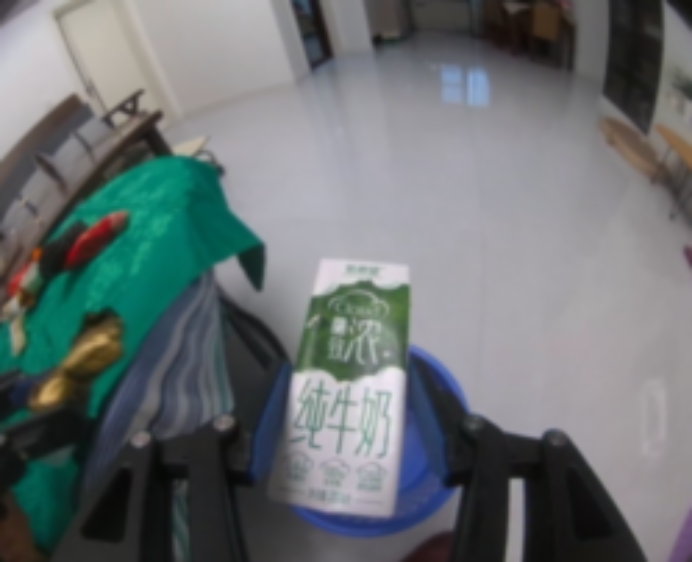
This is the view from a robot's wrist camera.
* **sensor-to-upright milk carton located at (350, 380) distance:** 4 inches.
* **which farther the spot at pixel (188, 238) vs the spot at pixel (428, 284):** The spot at pixel (428, 284).
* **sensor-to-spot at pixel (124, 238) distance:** 10 inches.
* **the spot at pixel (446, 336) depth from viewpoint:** 23 inches.
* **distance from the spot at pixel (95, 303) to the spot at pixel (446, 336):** 24 inches.
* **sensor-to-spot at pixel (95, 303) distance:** 8 inches.
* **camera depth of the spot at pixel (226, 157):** 54 inches.
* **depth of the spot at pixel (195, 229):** 10 inches.
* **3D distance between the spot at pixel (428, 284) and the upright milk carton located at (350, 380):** 24 inches.
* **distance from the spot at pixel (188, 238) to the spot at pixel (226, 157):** 54 inches.
